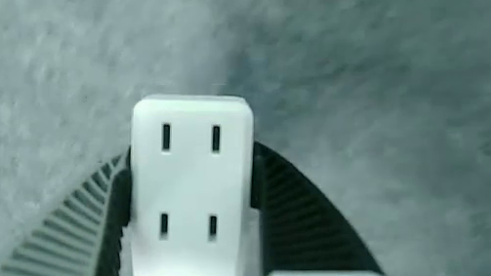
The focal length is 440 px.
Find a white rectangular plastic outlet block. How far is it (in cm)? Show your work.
Pixel: (190, 140)
Edges: (133, 202), (249, 205)
Size in the image = √((249 − 133)² + (205 − 202)²) = 116 px
Real size ≈ 3.0 cm
Distance from the camera = focal length × real size / size in the image = 440 × 3.0 / 116 = 11.4 cm
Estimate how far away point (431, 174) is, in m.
0.161
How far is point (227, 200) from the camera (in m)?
0.112
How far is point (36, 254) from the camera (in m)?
0.085
